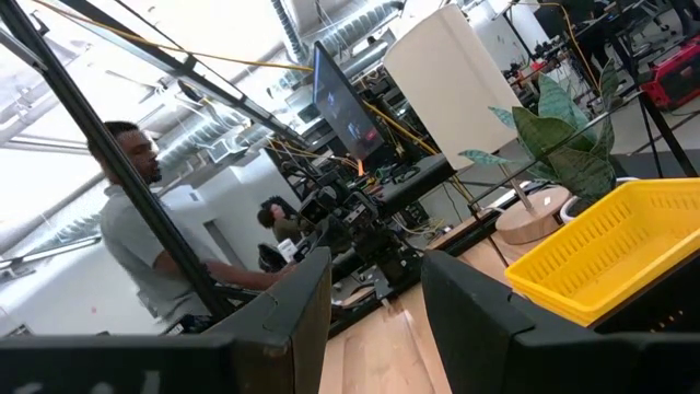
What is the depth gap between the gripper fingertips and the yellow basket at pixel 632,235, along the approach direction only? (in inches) 7.9 inches
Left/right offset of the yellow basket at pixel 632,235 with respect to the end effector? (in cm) right 25.6 centimetres
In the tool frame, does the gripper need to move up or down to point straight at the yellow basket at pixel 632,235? down
